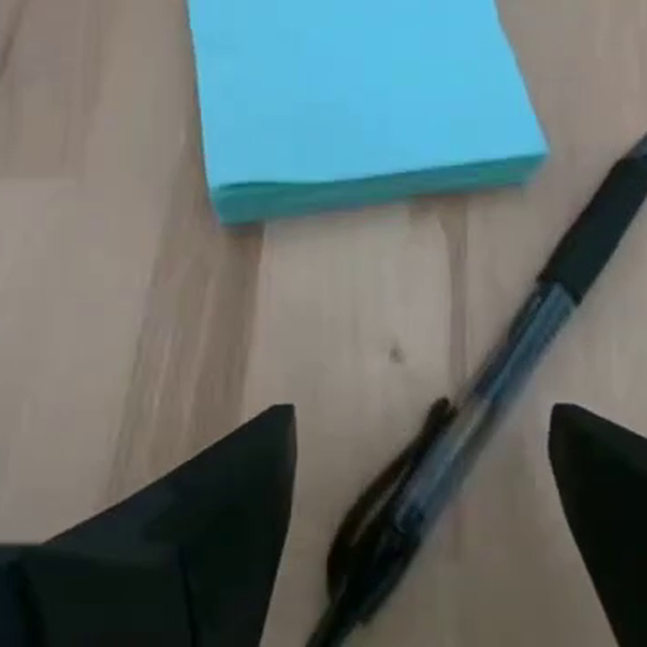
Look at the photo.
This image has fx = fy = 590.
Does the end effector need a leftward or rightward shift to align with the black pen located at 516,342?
right

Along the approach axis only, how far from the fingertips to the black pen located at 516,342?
0.8 inches

